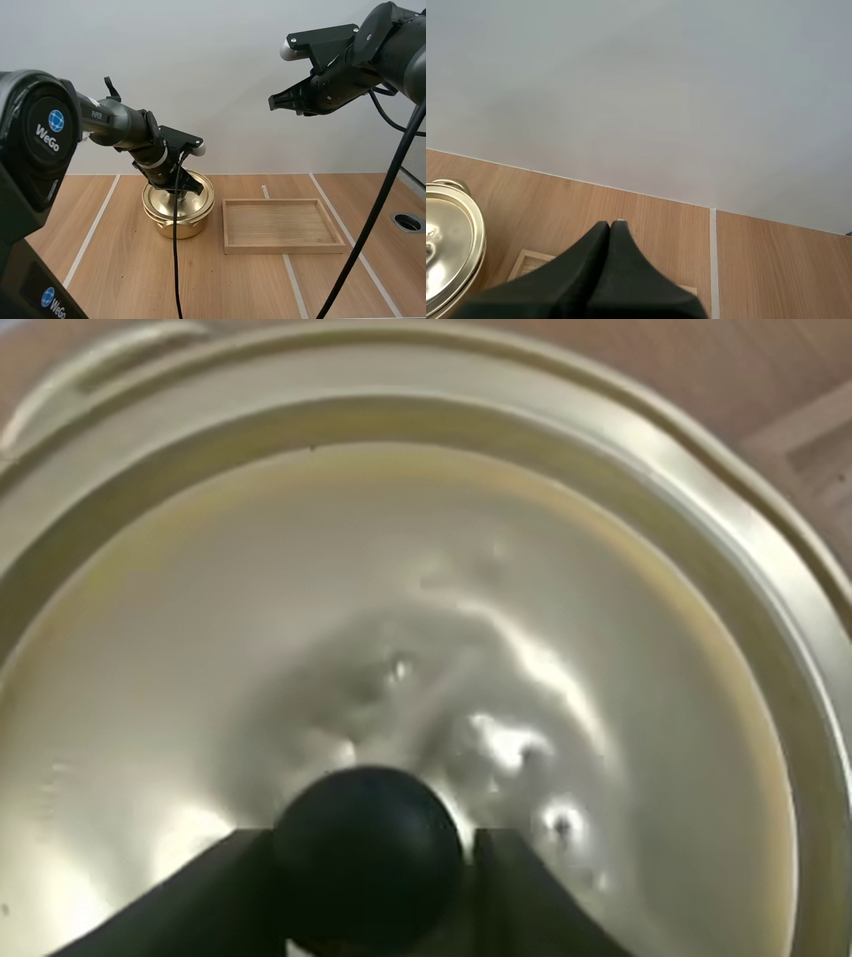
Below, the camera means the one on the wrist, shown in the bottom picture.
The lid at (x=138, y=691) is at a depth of 14.2 centimeters.
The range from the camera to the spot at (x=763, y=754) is 14.0 centimeters.
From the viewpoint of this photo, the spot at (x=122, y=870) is 13.6 centimeters away.
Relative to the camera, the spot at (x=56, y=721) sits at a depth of 14.2 centimeters.
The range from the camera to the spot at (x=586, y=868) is 13.4 centimeters.
